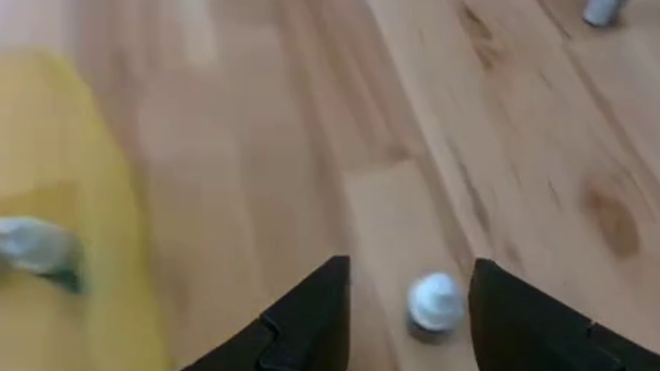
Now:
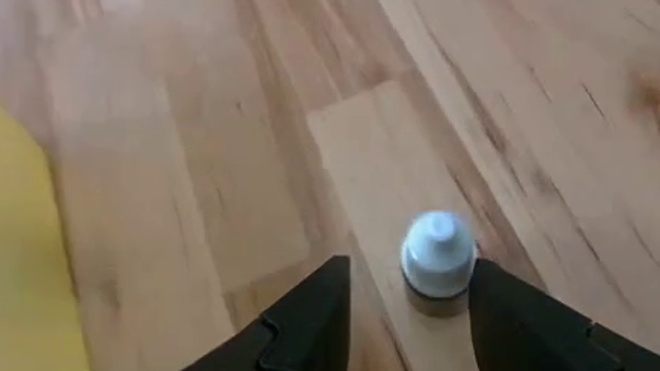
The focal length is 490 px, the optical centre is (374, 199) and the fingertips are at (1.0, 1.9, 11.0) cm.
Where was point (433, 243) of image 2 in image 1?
[435, 295]
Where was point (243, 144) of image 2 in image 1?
[293, 193]
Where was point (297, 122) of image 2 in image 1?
[335, 183]
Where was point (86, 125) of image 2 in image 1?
[168, 159]
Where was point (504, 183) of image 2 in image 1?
[485, 253]
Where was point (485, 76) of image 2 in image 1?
[480, 167]
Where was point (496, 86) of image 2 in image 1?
[487, 176]
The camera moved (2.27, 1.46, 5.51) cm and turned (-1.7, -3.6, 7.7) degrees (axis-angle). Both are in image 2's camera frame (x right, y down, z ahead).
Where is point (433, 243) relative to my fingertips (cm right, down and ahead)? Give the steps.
Same point in image 1: (435, 295)
Lens distortion: small
Corrected for the turn = (435, 295) rotated by (1.7, 3.6, -7.7) degrees = (478, 270)
Parallax in x = 478 - 433 = 45 px
Pixels from centre = 478 - 374 = 104 px
Depth = (focal length · move right - pixels from centre · move ahead) / parallax = (490 · 2.27 - 104 · 5.51) / 45 = (1112.3 - 573.04) / 45 = 539.26 / 45 = 12.0 cm
Right of the camera = (x - centre x) · depth / focal length = (433 - 374) · 12.0 / 490 = 1.4 cm
Down from the camera = (y - centre y) · depth / focal length = (243 - 199) · 12.0 / 490 = 1.1 cm
From the fingertips = (right, down, depth) - fingertips = (1.4, 1.1, 12.0) - (1.0, 1.9, 11.0) = (0.4, -0.8, 1.0) cm
Between the fingers? maybe
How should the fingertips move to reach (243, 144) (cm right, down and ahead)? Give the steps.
Same point in image 1: (293, 193)
Lens distortion: small
Corrected for the turn = (293, 193) rotated by (1.7, 3.6, -7.7) degrees = (323, 187)
Parallax in x = 323 - 243 = 80 px
Pixels from centre = 323 - 374 = -51 px
Depth = (focal length · move right - pixels from centre · move ahead) / parallax = (490 · 2.27 - (-51) · 5.51) / 80 = (1112.3 - (-281.01)) / 80 = 1393.31 / 80 = 17.4 cm
Right of the camera = (x - centre x) · depth / focal length = (243 - 374) · 17.4 / 490 = -4.7 cm
Down from the camera = (y - centre y) · depth / focal length = (144 - 199) · 17.4 / 490 = -2.0 cm
From the fingertips = (right, down, depth) - fingertips = (-4.7, -2.0, 17.4) - (1.0, 1.9, 11.0) = (-5.7, -3.9, 6.4) cm
Between the fingers? no
